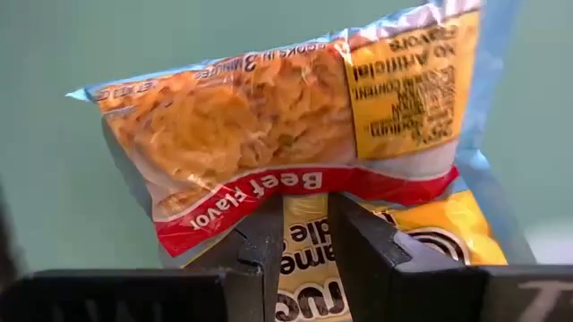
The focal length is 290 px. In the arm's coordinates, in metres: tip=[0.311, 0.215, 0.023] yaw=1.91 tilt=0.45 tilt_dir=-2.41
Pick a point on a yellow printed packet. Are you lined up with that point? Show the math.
Yellow printed packet: at (310, 259)
Going straight down, the gripper lands at: (311, 211)
Gap right in the picture ≈ 0.001 m
Gap up in the picture ≈ -0.015 m
Picture right, in the arm's axes = (cos(yaw), sin(yaw)) = (cos(1.91), sin(1.91)) = (-0.333, 0.943)
Picture up, in the arm's axes = (-sin(yaw), cos(yaw)) = (-0.943, -0.333)
Move = gap right * picture right + gap up * picture up = 0.001 * (-0.333, 0.943) + (-0.015) * (-0.943, -0.333) = (0.014, 0.006) m
Target = tip + move = (0.311, 0.215) + (0.014, 0.006) = (0.325, 0.221) m
Distance to move = sqrt(0.014^2 + 0.006^2) = 0.015 m
Lined up (within 0.02 m)? 0.015 < 0.02, so yes
